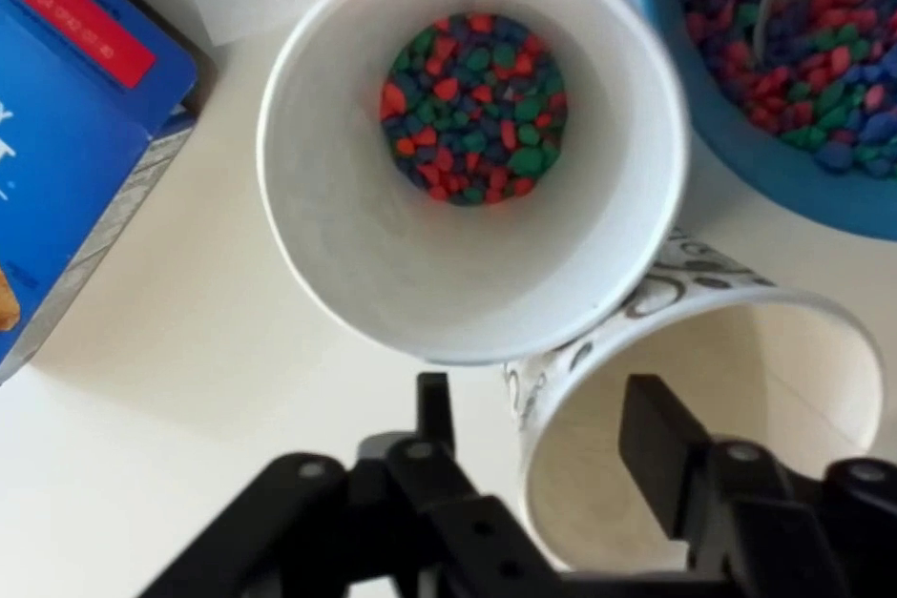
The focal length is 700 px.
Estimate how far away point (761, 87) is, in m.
0.201
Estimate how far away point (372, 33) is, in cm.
18.1
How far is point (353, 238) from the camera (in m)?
0.185
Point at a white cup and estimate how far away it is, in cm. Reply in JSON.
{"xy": [467, 284], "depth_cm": 19.3}
